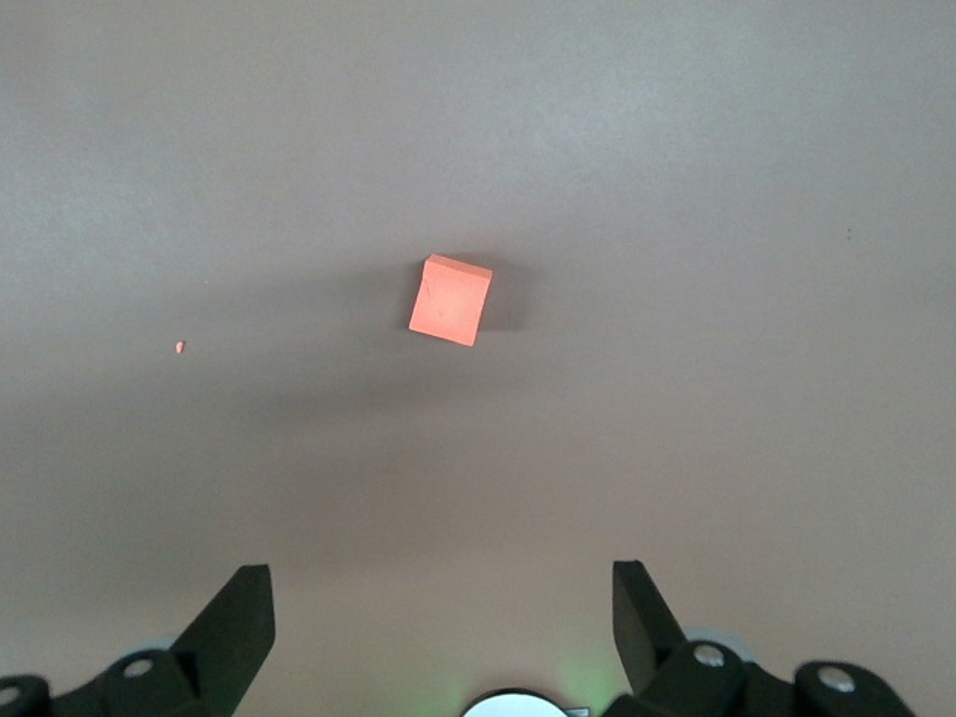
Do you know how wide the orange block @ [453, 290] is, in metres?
Approximately 0.06 m.

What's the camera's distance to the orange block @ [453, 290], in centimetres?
Approximately 50 cm.

